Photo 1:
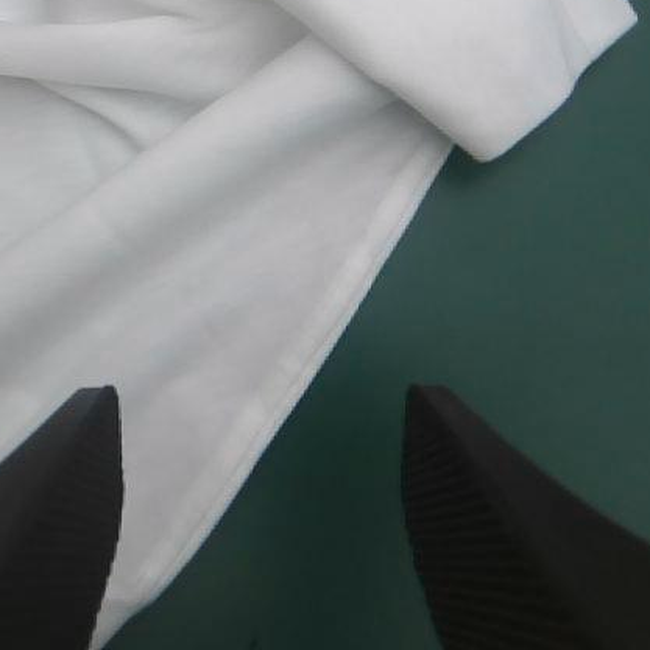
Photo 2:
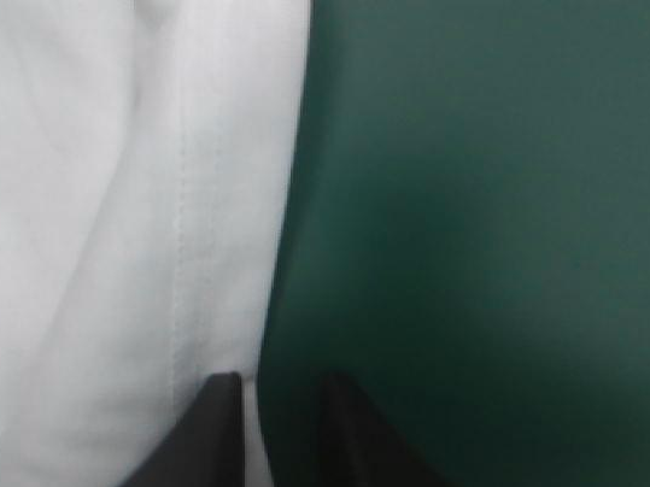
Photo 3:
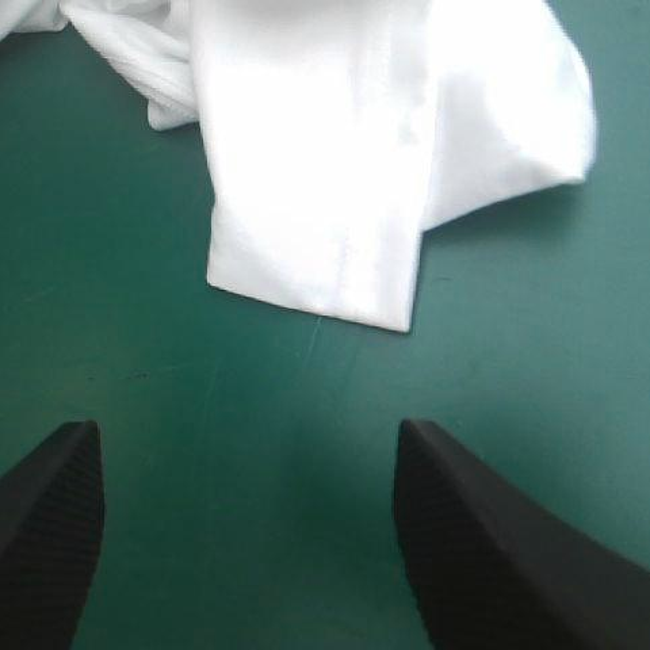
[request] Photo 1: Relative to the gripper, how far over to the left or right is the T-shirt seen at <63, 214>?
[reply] left: 2.3 inches
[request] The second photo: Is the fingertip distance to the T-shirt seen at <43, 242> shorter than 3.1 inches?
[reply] yes
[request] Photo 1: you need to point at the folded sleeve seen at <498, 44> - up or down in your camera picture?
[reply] up
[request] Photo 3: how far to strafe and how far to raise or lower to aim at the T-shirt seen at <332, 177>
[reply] right: 1.1 inches / up: 1.4 inches
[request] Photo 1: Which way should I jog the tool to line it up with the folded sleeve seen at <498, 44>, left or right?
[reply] right
